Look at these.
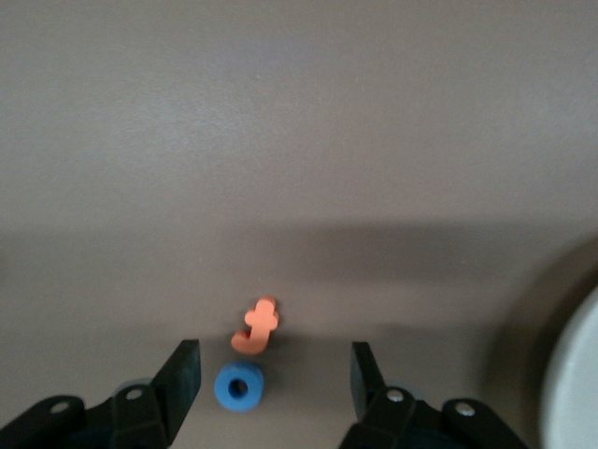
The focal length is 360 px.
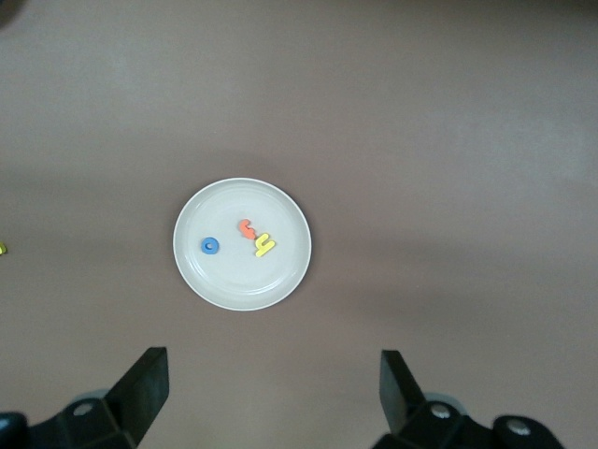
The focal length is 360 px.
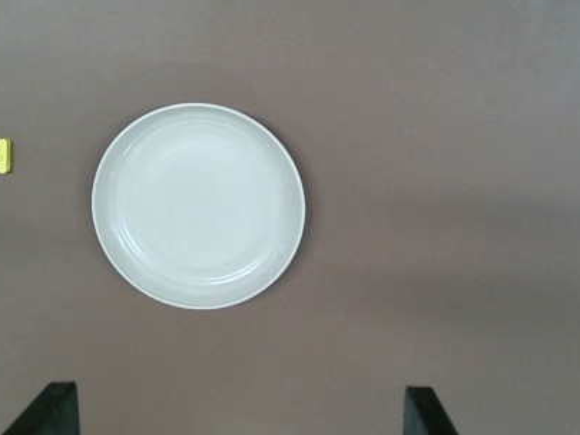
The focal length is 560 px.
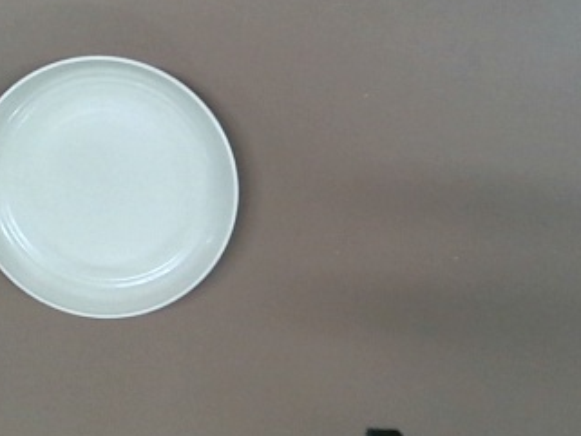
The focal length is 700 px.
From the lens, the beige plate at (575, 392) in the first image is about 183 millimeters away.
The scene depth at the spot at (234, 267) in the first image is 190 millimeters.
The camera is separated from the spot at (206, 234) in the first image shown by 188 millimeters.
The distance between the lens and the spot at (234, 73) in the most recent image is 510 millimeters.
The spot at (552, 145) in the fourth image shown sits 548 millimeters from the camera.
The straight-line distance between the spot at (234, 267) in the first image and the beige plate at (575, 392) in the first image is 186 millimeters.
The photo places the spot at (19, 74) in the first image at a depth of 182 millimeters.
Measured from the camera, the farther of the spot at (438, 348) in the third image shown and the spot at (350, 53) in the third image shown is the spot at (438, 348) in the third image shown.
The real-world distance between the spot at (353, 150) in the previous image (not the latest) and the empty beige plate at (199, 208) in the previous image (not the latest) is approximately 157 millimeters.
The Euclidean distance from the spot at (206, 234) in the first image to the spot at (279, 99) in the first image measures 78 millimeters.
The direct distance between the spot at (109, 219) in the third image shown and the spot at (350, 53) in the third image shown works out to 275 millimeters.
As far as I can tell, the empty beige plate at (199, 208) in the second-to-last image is 535 millimeters from the camera.
